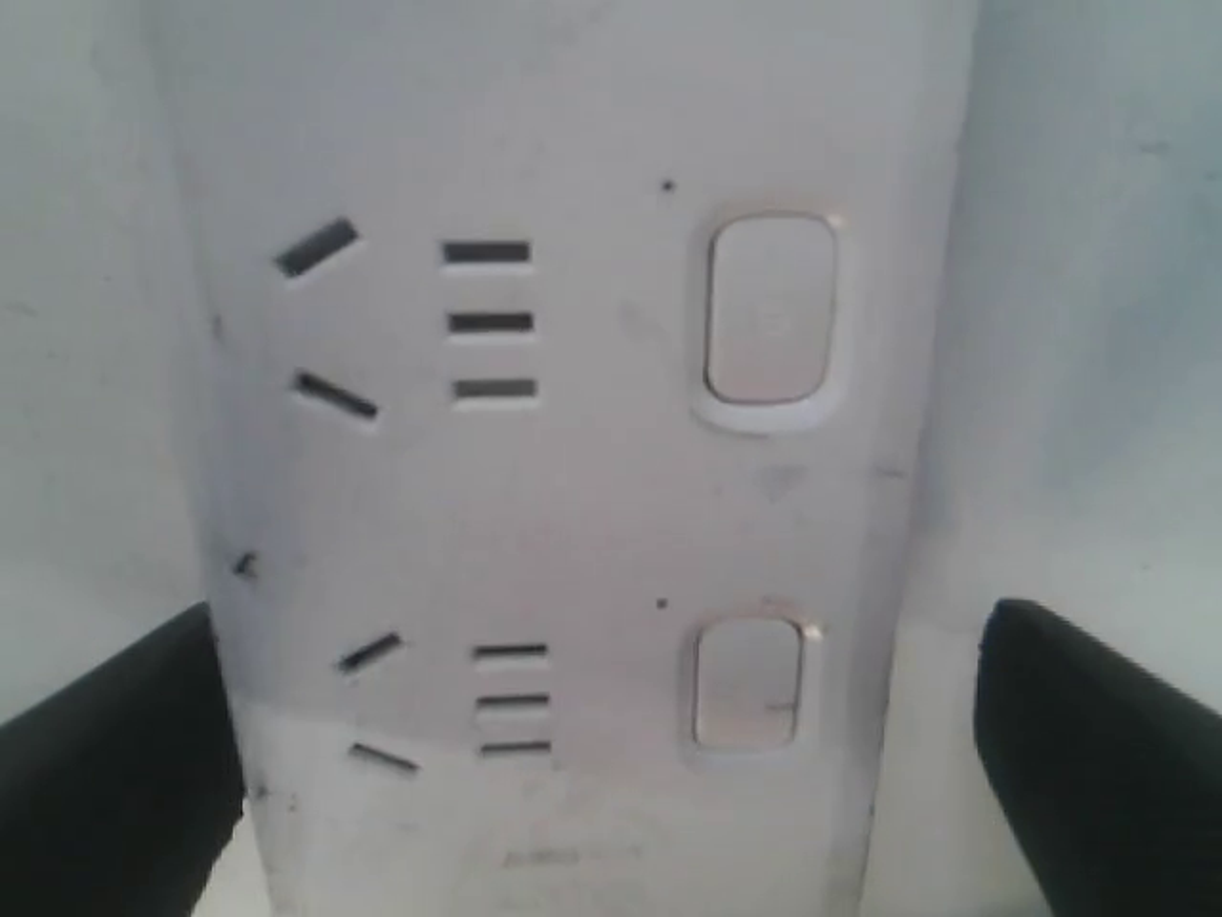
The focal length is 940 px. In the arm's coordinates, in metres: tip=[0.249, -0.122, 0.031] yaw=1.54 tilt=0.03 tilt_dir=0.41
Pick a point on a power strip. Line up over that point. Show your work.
Power strip: at (571, 480)
Going straight down, the gripper lands at: (620, 666)
Offset right in the picture ≈ -0.006 m
Offset up in the picture ≈ 0.037 m
Picture right, in the arm's axes = (cos(yaw), sin(yaw)) = (cos(1.54), sin(1.54)) = (0.031, 1.000)
Picture up, in the arm's axes = (-sin(yaw), cos(yaw)) = (-1.000, 0.031)
Move = offset right × picture right + offset up × picture up = -0.006 × (0.031, 1.000) + 0.037 × (-1.000, 0.031) = (-0.037, -0.005) m
Target = tip + move = (0.249, -0.122) + (-0.037, -0.005) = (0.212, -0.127) m
Length of the move = √((-0.037)² + (-0.005)²) = 0.037 m
Lined up to begin with (within 0.02 m)? 0.037 ≥ 0.02, so no
